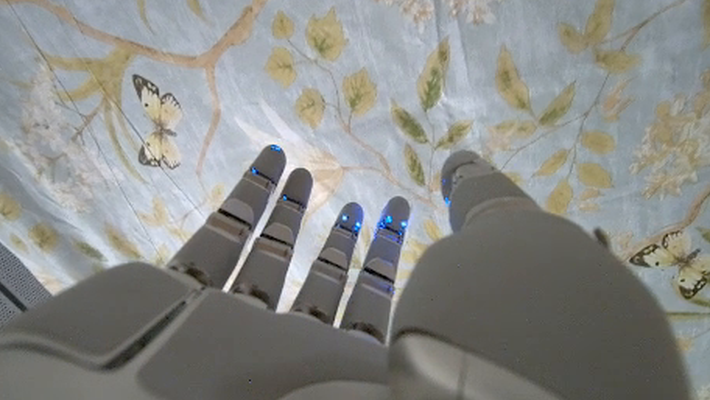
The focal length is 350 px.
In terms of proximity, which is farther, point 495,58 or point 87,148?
point 87,148

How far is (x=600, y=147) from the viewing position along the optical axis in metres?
0.32

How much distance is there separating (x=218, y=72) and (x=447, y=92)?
0.656 ft

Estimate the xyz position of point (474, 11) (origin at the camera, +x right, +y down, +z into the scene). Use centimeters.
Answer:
(8.8, -13.0, 28.0)

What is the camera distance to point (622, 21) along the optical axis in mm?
277

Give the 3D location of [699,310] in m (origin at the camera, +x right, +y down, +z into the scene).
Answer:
(0.360, 0.109, 0.379)

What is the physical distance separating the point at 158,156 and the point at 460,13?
11.92 inches

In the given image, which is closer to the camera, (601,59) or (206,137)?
(601,59)

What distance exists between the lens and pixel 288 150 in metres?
0.34

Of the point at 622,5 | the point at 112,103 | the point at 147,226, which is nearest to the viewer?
the point at 622,5

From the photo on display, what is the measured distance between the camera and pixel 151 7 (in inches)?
11.53

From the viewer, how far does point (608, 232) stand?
34.9 cm

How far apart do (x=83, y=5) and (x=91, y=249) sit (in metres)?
0.26

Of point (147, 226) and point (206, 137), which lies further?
point (147, 226)

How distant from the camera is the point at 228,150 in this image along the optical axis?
1.118ft

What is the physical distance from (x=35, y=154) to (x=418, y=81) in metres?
0.40

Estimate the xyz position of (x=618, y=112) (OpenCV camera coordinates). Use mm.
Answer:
(213, -64, 303)

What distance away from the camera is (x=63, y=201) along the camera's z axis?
0.38 metres

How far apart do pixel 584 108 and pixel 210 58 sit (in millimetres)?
317

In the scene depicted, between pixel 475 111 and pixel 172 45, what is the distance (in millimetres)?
268

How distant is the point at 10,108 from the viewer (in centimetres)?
33.6

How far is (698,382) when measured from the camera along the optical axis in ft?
1.39

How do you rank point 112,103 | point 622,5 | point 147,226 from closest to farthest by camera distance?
point 622,5 < point 112,103 < point 147,226
